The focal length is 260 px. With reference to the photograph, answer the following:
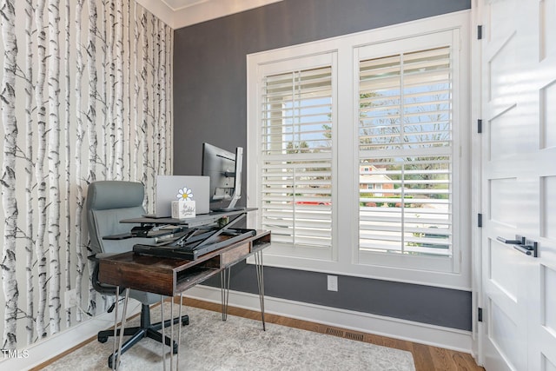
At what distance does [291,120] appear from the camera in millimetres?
2521

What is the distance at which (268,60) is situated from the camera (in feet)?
8.57

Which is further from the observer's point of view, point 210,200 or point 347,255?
point 347,255

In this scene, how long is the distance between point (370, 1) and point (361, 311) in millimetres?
2670

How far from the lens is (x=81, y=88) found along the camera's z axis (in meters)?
2.13

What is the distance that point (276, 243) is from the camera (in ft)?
8.47

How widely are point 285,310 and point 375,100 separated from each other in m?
2.09

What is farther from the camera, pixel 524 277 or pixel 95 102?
pixel 95 102

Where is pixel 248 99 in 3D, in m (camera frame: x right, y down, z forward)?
(-0.31, -0.88, 2.69)

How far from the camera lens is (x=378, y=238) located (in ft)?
7.20

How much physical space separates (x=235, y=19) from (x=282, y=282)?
274 cm

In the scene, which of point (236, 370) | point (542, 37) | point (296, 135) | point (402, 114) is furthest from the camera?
point (296, 135)

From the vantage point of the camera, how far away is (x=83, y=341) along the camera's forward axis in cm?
210

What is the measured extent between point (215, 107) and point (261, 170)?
35.5 inches

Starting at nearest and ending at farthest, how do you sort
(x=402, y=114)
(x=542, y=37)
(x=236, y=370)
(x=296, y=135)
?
(x=542, y=37), (x=236, y=370), (x=402, y=114), (x=296, y=135)

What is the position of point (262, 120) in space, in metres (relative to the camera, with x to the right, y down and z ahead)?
(-0.15, -0.66, 2.64)

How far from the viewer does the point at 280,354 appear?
1.93m

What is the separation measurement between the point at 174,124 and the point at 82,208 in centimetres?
137

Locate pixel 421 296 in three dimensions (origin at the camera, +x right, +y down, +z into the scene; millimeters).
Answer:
(1155, 893, 2109)

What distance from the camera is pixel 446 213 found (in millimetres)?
2014

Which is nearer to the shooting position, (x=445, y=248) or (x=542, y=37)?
(x=542, y=37)

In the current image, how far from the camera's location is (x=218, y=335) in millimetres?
2160

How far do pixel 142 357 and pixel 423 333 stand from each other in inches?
84.3
